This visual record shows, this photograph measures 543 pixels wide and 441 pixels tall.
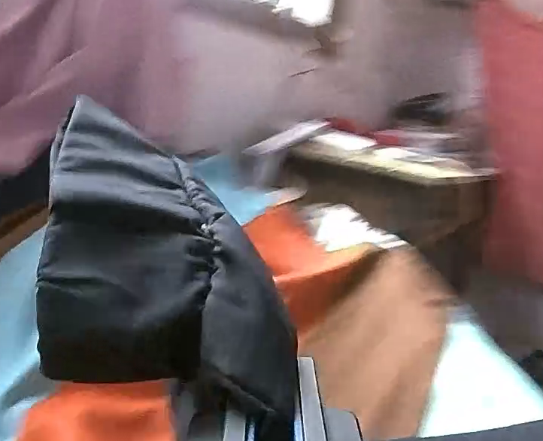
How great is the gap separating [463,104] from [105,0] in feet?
4.71

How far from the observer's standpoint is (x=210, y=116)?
87.2 centimetres

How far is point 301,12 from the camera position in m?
1.04

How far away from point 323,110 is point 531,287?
110.4 cm

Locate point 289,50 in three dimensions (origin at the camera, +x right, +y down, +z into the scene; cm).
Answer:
(4.1, -39.0, 101.8)

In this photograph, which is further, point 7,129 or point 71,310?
point 7,129

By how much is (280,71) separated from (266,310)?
96.7 centimetres

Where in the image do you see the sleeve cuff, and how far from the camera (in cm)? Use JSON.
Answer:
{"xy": [145, 256], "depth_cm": 10.4}

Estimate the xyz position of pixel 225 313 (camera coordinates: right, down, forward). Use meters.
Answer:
(-0.010, 0.020, 0.101)

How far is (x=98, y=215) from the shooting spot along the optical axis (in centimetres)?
10.4

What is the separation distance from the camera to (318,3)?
109.6 centimetres

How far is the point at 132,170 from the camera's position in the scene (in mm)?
114

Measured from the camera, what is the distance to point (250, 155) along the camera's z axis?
83.7 cm

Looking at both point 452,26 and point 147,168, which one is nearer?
point 147,168

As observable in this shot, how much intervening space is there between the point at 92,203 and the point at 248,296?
0.04 metres

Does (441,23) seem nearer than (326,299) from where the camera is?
No

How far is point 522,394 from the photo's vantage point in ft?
1.23

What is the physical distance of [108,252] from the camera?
4.00 inches
